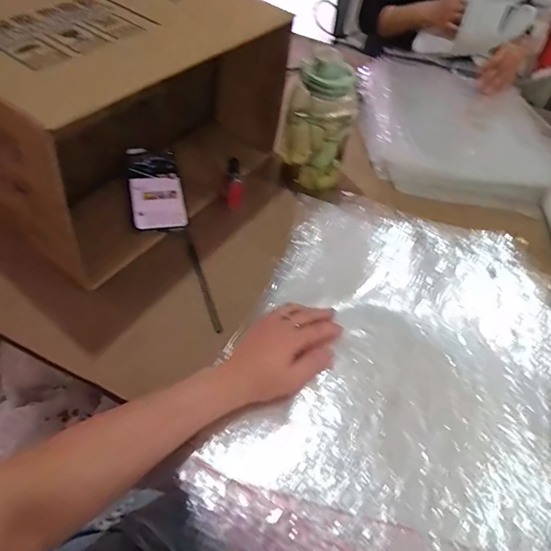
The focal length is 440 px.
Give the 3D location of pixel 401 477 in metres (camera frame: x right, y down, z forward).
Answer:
(0.122, 0.193, 0.450)

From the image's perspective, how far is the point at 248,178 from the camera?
70.9cm

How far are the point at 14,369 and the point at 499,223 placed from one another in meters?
1.110

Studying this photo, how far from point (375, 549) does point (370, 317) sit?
243 millimetres

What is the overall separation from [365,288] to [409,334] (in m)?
0.078

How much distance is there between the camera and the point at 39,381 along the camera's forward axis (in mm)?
1088

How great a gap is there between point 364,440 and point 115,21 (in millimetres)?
543

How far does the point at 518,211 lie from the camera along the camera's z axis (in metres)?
0.728

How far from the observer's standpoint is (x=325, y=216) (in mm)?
615

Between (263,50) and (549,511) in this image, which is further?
(263,50)

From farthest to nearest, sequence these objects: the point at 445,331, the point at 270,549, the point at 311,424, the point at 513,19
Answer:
the point at 513,19 → the point at 445,331 → the point at 311,424 → the point at 270,549

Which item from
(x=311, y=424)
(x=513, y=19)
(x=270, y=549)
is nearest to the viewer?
(x=270, y=549)

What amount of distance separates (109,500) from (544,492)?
1.322ft

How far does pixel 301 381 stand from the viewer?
19.41 inches

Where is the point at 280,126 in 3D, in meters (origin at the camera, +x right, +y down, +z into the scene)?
(0.009, -0.246, 0.697)

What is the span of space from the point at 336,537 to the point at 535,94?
4.542 feet

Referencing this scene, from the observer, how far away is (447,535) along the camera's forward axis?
423 mm

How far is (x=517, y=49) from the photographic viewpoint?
3.002ft

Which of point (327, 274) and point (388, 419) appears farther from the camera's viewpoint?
point (327, 274)

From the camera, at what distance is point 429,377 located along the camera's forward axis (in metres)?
0.521

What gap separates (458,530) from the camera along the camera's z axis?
16.80 inches

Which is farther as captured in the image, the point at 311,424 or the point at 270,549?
the point at 311,424

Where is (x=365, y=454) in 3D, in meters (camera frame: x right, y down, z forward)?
(0.090, 0.175, 0.459)
